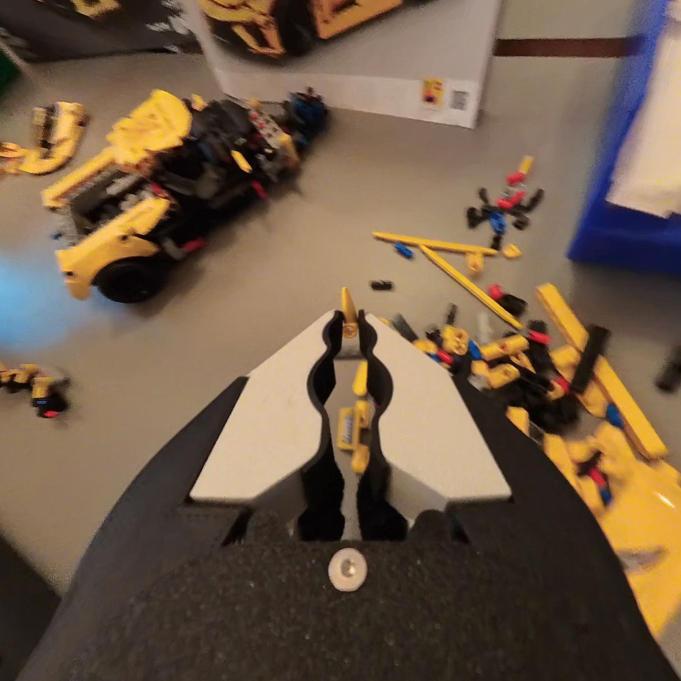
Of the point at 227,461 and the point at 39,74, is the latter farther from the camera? Yes.
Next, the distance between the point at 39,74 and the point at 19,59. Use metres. Approx. 0.091 meters.
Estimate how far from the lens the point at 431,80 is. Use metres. Approx. 0.243 meters.
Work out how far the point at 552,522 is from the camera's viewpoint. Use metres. Approx. 0.057 meters.
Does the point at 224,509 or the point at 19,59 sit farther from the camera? The point at 19,59.
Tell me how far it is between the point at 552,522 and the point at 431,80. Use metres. Approx. 0.297 meters.
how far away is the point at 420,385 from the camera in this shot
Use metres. Approx. 0.091 meters.
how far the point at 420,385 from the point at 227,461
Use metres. Approx. 0.053 meters.
